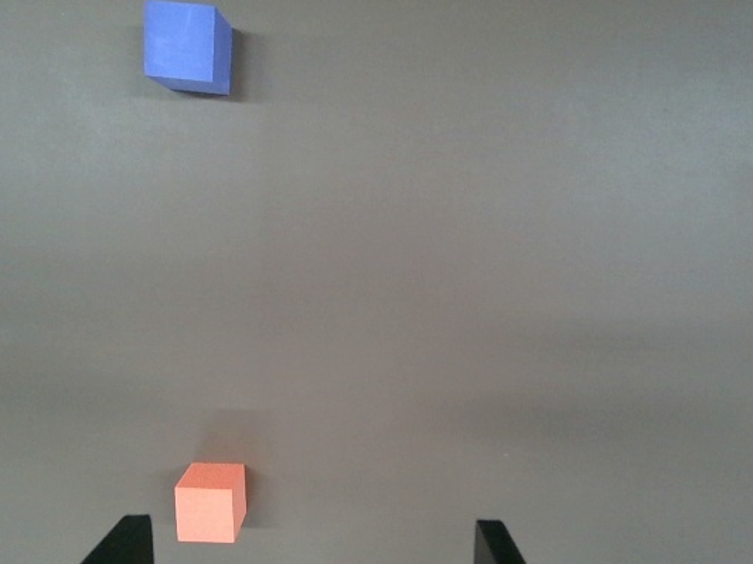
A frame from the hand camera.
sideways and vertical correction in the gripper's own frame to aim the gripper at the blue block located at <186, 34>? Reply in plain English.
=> It's 12.8 cm to the left and 27.3 cm up in the gripper's frame.
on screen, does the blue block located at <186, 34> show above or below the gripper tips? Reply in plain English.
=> In the picture, the blue block located at <186, 34> is above the gripper tips.
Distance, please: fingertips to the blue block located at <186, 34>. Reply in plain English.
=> About 44.7 cm straight-line.
